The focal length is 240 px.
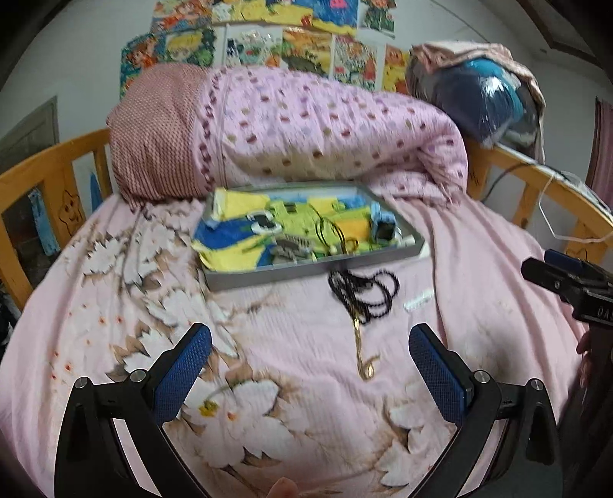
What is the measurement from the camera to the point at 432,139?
0.473 m

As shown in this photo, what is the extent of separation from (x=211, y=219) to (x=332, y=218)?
228 mm

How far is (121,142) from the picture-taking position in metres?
0.351

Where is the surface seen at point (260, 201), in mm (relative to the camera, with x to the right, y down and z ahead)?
(-98, -119, 473)

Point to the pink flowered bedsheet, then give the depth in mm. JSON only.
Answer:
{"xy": [299, 402], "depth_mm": 175}

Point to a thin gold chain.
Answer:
(359, 352)

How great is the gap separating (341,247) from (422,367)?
0.298 m

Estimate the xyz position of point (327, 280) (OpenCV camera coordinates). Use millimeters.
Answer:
(27, 30, 321)

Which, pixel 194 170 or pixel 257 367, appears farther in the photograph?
pixel 194 170

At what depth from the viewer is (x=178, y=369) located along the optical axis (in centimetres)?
7.4

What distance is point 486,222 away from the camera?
45.9 cm

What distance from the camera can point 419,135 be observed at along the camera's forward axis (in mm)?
449

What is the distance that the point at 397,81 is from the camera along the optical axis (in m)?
1.031

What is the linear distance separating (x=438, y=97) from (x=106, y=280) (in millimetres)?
951

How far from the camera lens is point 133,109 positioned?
351 mm

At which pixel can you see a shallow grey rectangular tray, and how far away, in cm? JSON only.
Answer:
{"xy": [268, 276], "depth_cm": 29.4}

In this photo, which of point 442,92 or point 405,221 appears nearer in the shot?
point 405,221

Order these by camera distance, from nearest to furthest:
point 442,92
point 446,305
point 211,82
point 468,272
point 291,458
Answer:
point 291,458 → point 446,305 → point 468,272 → point 211,82 → point 442,92

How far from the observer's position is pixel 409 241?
350 mm

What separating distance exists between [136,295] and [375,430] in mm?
296
